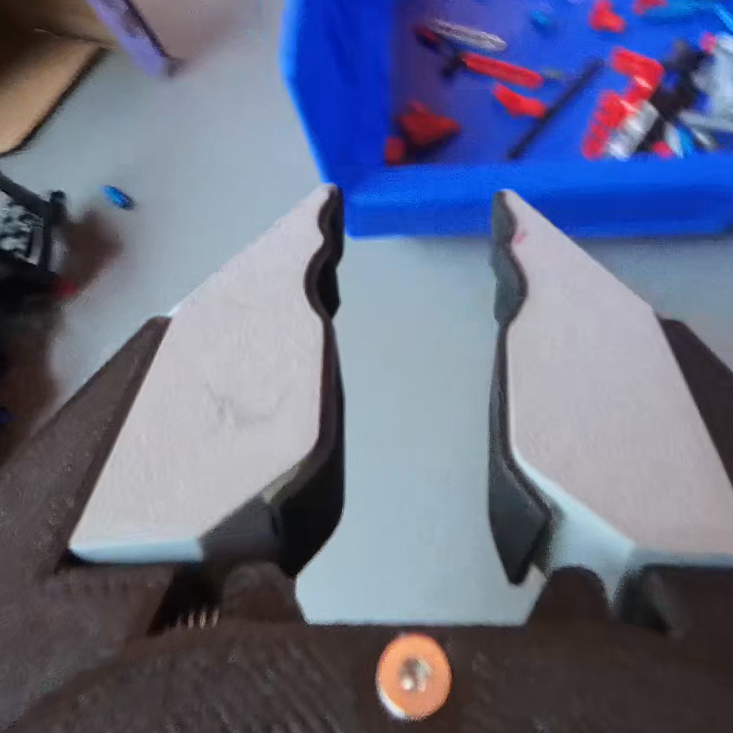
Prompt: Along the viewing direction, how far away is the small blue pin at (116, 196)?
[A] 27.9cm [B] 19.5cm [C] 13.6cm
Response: A

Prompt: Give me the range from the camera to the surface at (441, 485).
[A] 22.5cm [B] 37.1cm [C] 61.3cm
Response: A

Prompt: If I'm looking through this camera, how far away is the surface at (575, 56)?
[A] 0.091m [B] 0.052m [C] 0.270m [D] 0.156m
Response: C

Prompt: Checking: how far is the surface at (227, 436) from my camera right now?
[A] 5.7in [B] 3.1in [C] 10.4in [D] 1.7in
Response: B

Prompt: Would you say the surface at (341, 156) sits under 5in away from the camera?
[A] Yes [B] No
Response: B

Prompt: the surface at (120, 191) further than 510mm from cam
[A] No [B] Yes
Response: A

